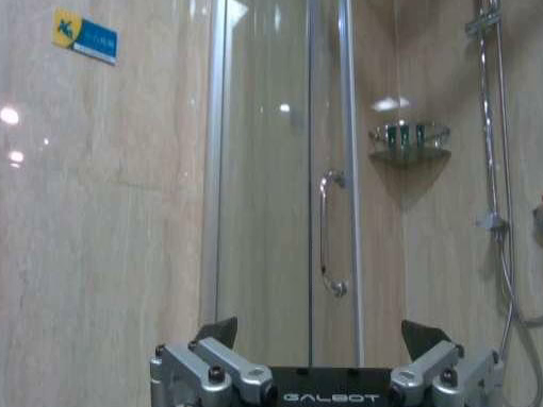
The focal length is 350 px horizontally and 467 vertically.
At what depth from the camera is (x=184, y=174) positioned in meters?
0.921

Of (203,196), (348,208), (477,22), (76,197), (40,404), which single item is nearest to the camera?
(348,208)

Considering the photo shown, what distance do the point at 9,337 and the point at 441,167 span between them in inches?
53.32

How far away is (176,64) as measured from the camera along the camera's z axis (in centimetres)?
94.6

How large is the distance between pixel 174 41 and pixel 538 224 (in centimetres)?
115.6

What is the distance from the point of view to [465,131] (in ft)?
4.107

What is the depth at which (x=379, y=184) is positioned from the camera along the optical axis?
1384 millimetres

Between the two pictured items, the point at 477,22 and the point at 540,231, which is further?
the point at 477,22

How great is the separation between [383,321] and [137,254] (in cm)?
89.3

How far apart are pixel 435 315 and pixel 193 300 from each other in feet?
2.950

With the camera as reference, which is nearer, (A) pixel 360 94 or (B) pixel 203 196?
(B) pixel 203 196

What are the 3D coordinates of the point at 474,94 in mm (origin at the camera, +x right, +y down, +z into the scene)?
(766, -311, 1241)

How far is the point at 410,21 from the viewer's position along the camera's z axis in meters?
1.517

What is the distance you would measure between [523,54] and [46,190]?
1.425 m

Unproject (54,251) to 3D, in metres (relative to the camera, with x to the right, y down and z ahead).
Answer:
(-0.440, 0.074, 0.750)

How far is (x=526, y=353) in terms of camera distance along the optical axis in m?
1.000

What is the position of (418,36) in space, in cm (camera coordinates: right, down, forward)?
(64.9, -55.0, 147.1)

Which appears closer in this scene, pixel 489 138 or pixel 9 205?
pixel 9 205

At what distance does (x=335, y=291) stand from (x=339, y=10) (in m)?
0.404

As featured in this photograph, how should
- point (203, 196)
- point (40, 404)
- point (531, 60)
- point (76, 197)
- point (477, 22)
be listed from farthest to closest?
point (477, 22) → point (531, 60) → point (203, 196) → point (76, 197) → point (40, 404)

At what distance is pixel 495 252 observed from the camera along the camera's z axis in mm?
1112

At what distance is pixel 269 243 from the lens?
72.4 cm

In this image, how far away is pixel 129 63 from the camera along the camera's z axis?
0.880m
